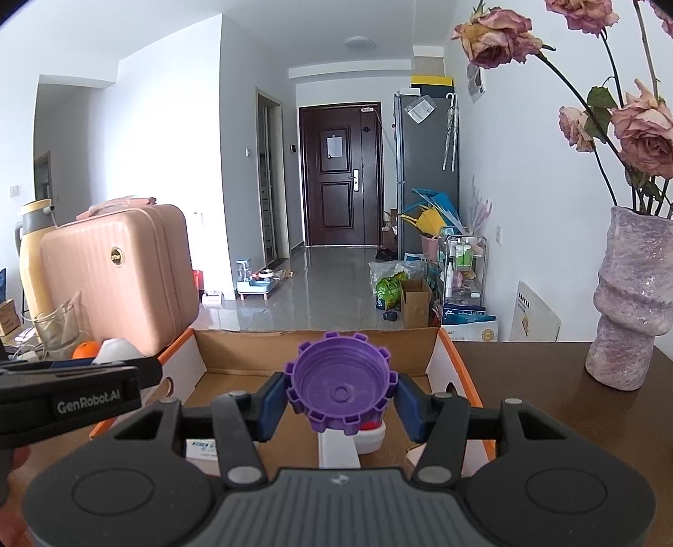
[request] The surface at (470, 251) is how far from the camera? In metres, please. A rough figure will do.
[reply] about 1.70 m
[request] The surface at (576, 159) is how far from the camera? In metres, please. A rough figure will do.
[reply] about 0.74 m
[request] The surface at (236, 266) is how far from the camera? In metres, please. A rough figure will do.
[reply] about 2.91 m
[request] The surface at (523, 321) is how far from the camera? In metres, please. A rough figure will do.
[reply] about 1.16 m
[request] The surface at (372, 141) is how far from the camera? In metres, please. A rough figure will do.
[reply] about 4.32 m
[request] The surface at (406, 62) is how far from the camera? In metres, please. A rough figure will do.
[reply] about 3.60 m
